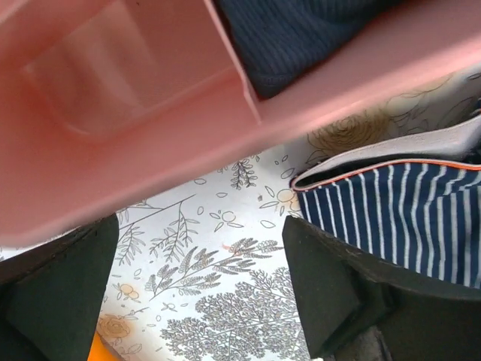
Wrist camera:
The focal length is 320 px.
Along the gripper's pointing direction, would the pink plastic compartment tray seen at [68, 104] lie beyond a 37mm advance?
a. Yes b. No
a.
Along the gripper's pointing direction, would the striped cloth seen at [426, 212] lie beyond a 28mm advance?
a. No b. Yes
a.
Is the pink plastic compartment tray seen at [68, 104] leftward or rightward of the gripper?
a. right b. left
b.
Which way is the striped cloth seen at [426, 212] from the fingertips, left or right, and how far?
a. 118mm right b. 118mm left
a.
